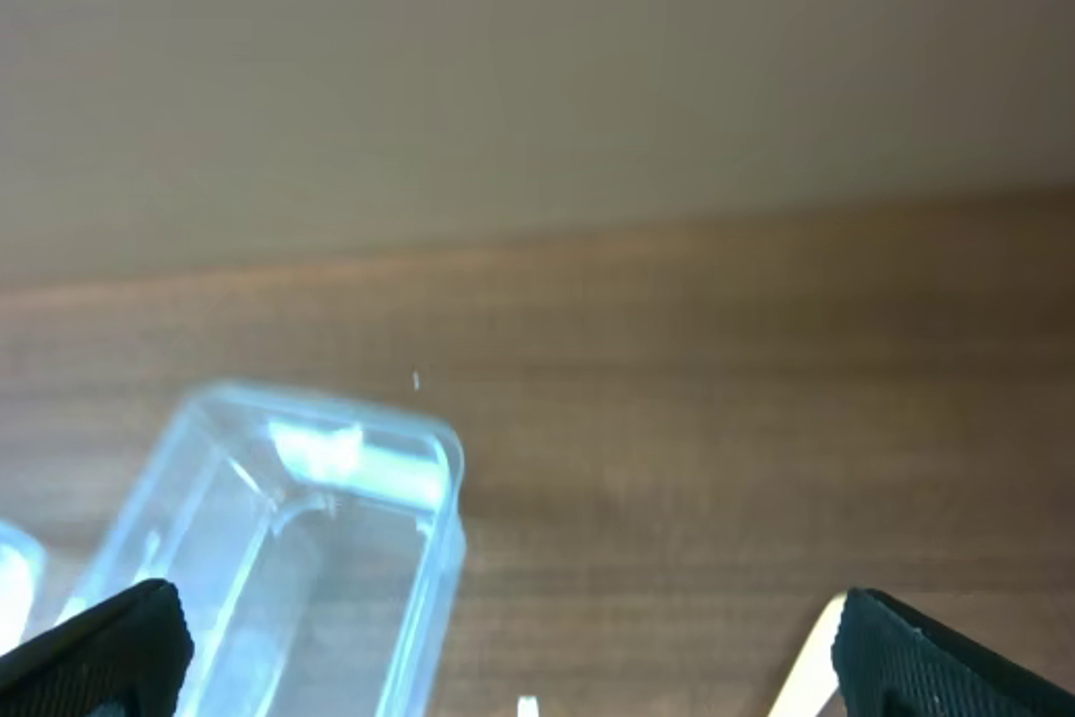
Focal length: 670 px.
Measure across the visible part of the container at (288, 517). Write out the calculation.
Real span ≈ 15.7 cm
Opposite edges: (108, 537), (447, 614)
Span in the image = √((447 - 108)² + (614 - 537)²) = 348 px
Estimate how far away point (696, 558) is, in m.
0.34
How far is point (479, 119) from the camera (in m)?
0.37
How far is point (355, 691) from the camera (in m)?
0.32
